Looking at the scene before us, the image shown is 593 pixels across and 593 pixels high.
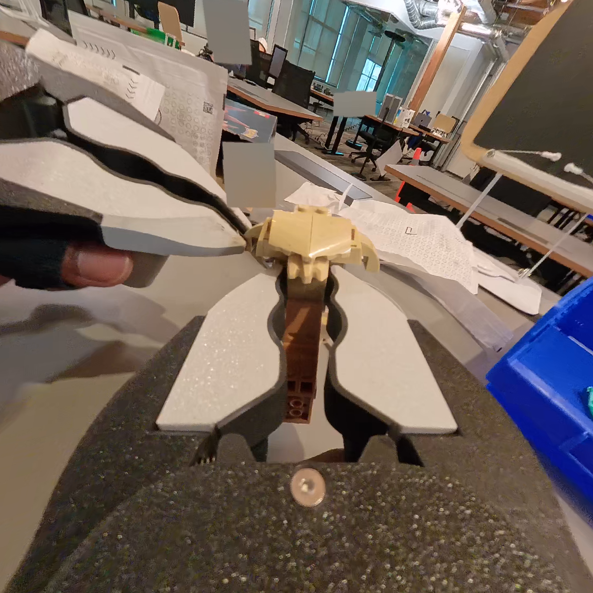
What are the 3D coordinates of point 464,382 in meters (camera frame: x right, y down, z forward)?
(0.043, 0.022, 0.073)

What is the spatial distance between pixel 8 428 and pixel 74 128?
14.3 cm

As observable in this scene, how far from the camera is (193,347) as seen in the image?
84 mm

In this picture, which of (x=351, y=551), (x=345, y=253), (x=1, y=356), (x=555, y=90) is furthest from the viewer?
(x=555, y=90)

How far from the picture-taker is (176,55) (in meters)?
0.322

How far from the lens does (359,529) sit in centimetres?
4.5

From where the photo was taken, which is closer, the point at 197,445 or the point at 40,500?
the point at 197,445

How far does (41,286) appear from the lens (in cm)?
12.4

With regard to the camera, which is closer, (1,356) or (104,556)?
(104,556)

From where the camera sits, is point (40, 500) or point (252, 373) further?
point (40, 500)

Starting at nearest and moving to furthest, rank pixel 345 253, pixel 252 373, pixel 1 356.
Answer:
pixel 252 373 → pixel 345 253 → pixel 1 356

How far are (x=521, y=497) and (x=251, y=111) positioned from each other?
0.663 m

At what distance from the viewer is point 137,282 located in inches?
5.83

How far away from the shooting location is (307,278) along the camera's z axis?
106mm

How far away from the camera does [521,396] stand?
0.214m

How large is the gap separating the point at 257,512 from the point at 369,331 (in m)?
0.055

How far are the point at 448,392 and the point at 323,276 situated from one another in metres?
0.057

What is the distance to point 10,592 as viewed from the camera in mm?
45

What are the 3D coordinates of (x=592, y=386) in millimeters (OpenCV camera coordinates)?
(336, 101, 313)

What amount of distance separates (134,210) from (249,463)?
99mm

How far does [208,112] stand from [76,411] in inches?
13.62

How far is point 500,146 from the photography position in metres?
0.469

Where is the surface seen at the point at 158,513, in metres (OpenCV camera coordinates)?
(-0.022, 0.035, 0.048)
